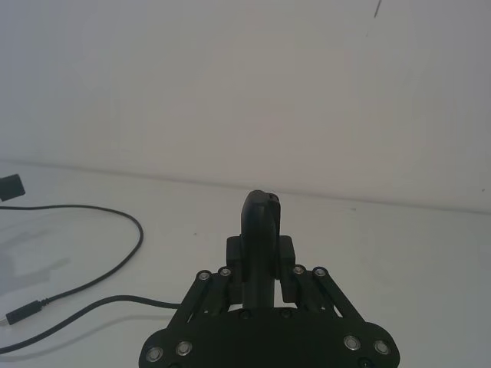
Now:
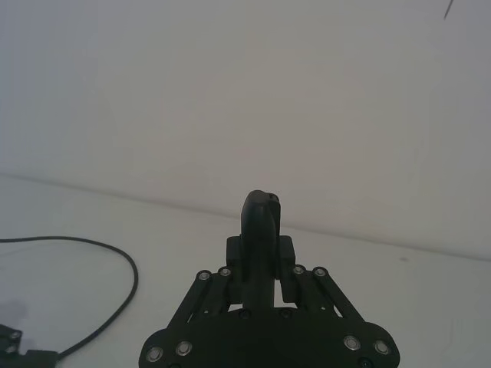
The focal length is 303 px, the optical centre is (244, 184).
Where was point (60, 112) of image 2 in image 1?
[59, 87]
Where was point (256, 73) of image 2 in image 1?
[236, 47]
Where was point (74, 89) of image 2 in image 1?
[72, 65]
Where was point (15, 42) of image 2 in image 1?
[11, 22]
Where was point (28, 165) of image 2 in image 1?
[31, 138]
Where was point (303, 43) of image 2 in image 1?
[275, 20]
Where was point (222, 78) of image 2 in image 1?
[206, 52]
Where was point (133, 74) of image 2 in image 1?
[126, 51]
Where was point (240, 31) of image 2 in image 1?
[221, 11]
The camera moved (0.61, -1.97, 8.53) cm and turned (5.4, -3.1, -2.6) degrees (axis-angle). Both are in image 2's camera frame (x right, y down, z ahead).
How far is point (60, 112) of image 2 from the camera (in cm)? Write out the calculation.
Same point in image 1: (59, 87)
Lens distortion: small
Without the rotation = (59, 87) rotated by (-5.4, 3.1, 2.6) degrees = (89, 113)
Disparity in x = 89 - 60 = 29 px
Pixels from centre = 89 - 244 = -155 px
Depth = (focal length · move right - pixels from centre · move ahead) / disparity = (303 · 0.61 - (-155) · 8.53) / 29 = (184.83 - (-1322.15)) / 29 = 1506.98 / 29 = 52.0 cm
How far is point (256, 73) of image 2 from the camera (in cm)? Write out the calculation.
Same point in image 1: (236, 47)
Lens distortion: small
Without the rotation = (236, 47) rotated by (-5.4, 3.1, 2.6) degrees = (258, 80)
Disparity in y = 80 - 73 = 7 px, too small to triangulate
Depth ≈ 41.7 cm
